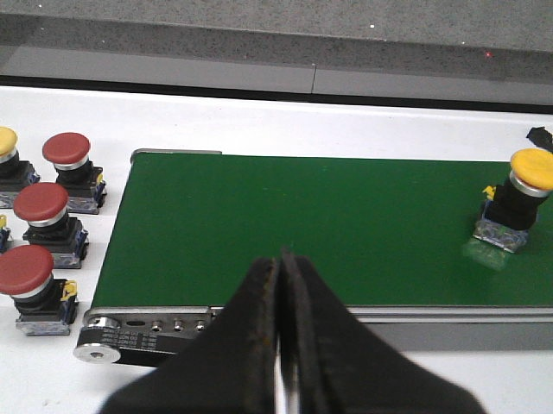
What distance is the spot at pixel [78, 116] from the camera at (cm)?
50.3cm
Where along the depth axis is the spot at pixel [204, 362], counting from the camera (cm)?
6.6cm
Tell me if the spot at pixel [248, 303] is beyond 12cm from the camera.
no
